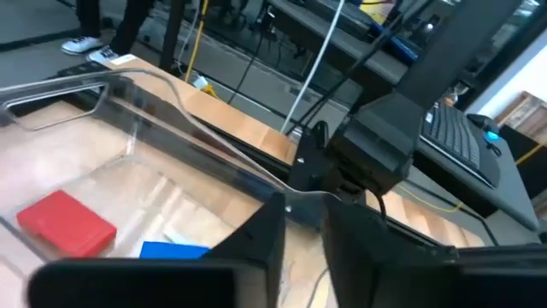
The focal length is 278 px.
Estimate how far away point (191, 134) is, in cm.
37.8
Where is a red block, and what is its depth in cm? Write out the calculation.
Location: (66, 224)
Edge pixels: (34, 203), (103, 249)
Size in pixels = sqrt((103 - 34)**2 + (249 - 203)**2) = 83 px
True size ~ 6.8 cm
Distance from the camera = focal length * true size / size in pixels = 278 * 6.8 / 83 = 22.8 cm
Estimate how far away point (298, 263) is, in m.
0.311
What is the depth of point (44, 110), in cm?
31.5
